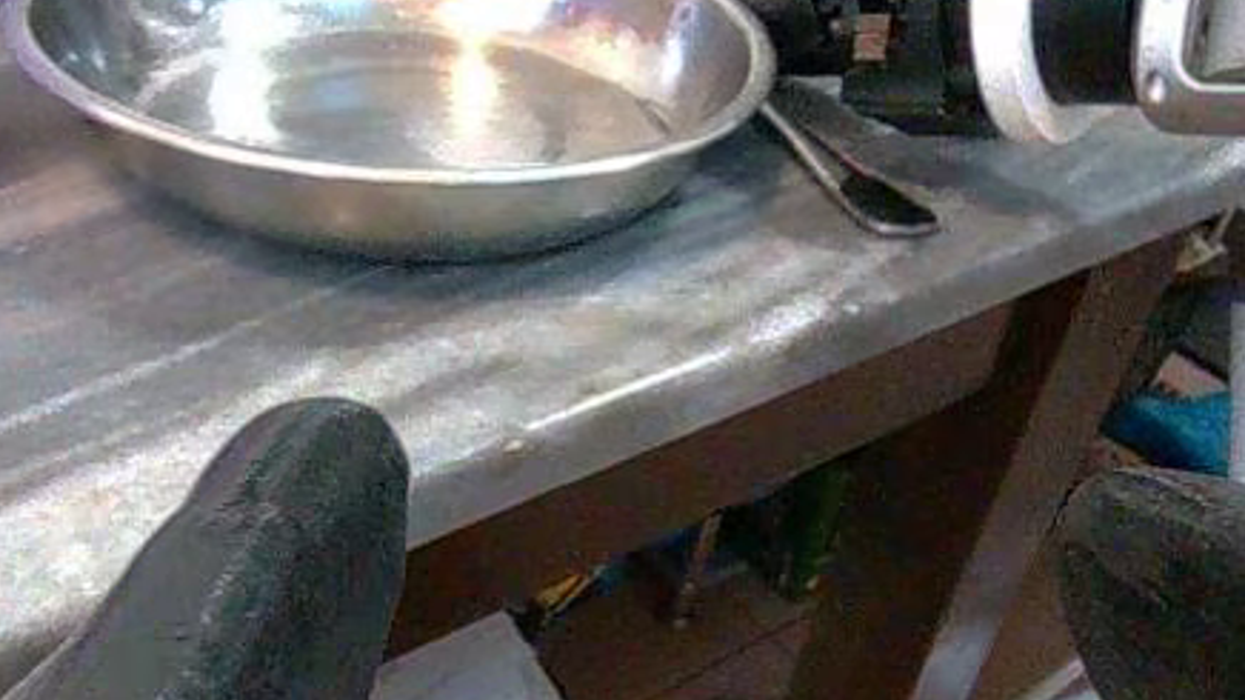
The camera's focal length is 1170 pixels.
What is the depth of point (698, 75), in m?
0.277
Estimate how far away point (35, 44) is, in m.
0.218
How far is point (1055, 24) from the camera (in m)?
0.247
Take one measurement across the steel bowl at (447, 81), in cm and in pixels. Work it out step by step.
Physical size ≈ 14.1 cm
Edge pixels: (19, 61), (763, 96)
Apparent size = √((763 - 19)² + (96 - 61)²) = 745 px
